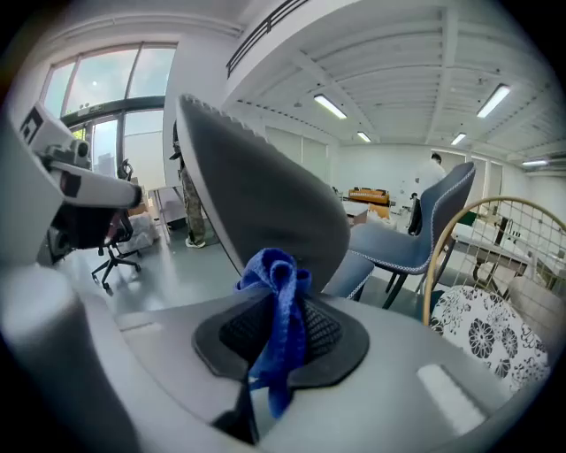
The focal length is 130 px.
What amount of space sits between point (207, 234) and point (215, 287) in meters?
1.151

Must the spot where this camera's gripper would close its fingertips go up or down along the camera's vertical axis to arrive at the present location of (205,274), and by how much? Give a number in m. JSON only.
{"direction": "down", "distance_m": 0.384}

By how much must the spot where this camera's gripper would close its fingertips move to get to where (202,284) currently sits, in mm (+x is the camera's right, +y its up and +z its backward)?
(-661, -427, -813)

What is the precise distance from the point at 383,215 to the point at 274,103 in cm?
368.5

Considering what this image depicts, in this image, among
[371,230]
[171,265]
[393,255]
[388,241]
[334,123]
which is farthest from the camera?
[334,123]

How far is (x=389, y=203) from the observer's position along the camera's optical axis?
14.698 ft

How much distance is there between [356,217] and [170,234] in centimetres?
257.7

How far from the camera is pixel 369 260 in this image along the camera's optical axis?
46.4 centimetres

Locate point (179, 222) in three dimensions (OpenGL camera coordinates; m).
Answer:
(-1.922, 0.037, -2.048)

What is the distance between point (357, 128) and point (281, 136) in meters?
2.727

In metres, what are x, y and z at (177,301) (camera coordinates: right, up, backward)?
(-0.781, -0.555, -0.732)

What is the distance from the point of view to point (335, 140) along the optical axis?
5262 millimetres

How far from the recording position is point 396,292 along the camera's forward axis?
1.467 ft

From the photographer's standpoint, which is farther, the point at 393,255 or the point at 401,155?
the point at 401,155

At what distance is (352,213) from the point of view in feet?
3.098

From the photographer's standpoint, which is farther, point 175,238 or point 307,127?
point 307,127

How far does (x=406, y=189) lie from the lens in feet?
13.398

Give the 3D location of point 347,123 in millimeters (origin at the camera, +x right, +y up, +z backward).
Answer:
(1991, 3275, -3503)

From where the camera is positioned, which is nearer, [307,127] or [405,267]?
[405,267]

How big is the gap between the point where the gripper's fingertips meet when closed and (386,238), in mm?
752

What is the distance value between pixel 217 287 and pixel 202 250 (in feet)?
2.224

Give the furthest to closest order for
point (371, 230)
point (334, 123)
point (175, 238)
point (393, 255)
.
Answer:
point (334, 123) → point (175, 238) → point (371, 230) → point (393, 255)

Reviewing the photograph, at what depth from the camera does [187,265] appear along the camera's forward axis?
112.1 centimetres

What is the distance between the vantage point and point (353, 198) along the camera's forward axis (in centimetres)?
565.9

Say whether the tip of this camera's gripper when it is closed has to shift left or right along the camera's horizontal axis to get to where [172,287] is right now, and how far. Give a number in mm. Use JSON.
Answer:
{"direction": "left", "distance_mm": 914}

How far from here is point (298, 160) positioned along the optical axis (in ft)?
14.838

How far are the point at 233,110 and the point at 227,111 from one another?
17.5cm
